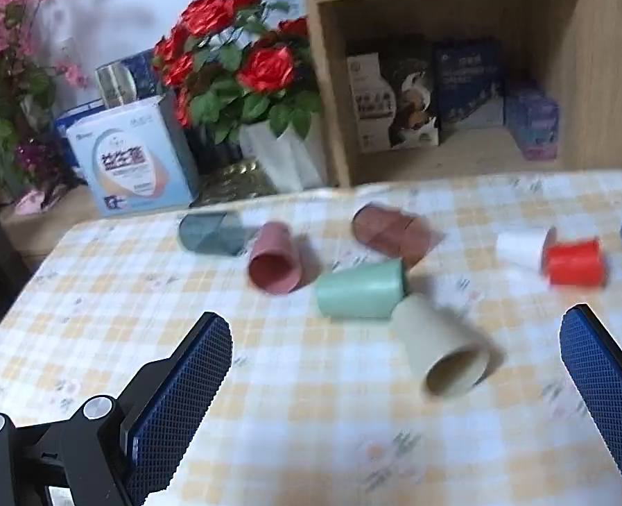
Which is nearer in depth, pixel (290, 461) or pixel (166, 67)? Pixel (290, 461).
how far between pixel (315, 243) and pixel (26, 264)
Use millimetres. 836 millimetres.
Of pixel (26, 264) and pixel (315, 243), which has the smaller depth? Pixel (315, 243).
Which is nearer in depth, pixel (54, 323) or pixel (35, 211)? Pixel (54, 323).
